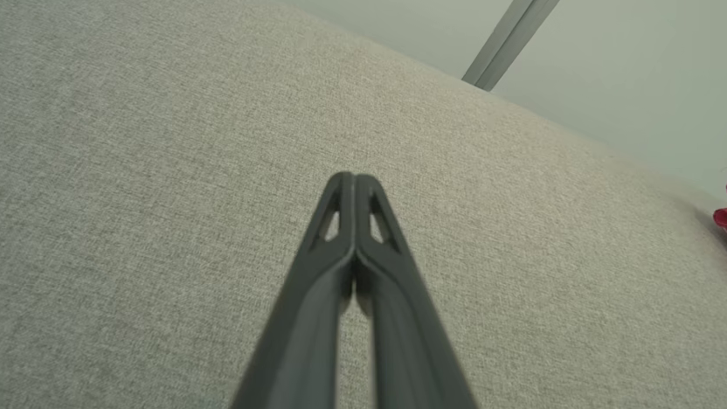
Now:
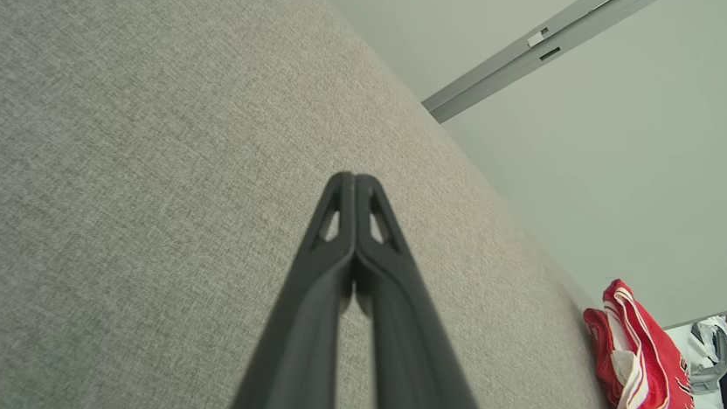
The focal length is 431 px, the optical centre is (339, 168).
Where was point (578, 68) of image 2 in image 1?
out of view
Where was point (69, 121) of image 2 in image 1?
[96, 194]
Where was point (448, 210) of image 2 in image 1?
[500, 160]
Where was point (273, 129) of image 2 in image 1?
[283, 144]
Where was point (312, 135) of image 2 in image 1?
[325, 136]
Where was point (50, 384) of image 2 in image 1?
[128, 406]
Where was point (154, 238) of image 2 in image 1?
[191, 265]
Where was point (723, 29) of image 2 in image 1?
out of view
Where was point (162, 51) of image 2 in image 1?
[162, 114]
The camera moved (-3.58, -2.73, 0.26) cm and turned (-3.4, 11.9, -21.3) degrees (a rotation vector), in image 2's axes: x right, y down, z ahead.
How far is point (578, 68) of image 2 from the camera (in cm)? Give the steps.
Match in image 1: out of view, so can't triangulate
Estimated depth ≈ 71.5 cm
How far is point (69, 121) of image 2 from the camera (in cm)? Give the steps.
Match in image 1: (96, 194)
Lens distortion: small
Corrected for the turn = (96, 194) rotated by (3.4, -11.9, 21.3) degrees = (-25, 48)
Shift in x = -25 - 69 = -94 px
Pixels from centre = -25 - 339 = -364 px
Depth = (focal length × move right - pixels from centre × move ahead) / shift = (431 × (-3.58) - (-364) × 0.26) / (-94) = (-1542.98 - (-94.64)) / (-94) = -1448.34 / (-94) = 15.4 cm
